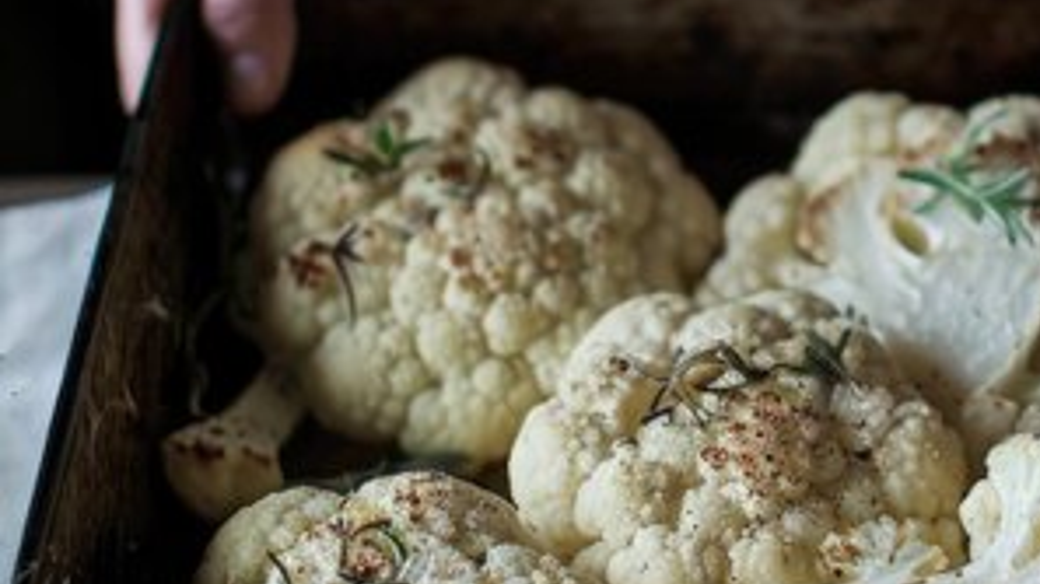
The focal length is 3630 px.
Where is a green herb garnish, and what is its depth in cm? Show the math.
Location: (737, 375)
Edge pixels: (649, 403), (845, 347)
Apparent span = sqrt((845 - 649)**2 + (403 - 347)**2) = 204 px
Real span ~ 5.3 cm
Depth = focal length * real span / apparent span = 3630 * 5.3 / 204 = 94.3 cm
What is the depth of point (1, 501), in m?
0.944
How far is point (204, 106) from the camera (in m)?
1.032
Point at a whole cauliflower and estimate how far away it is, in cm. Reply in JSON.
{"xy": [985, 260], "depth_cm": 97.9}
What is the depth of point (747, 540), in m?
0.899
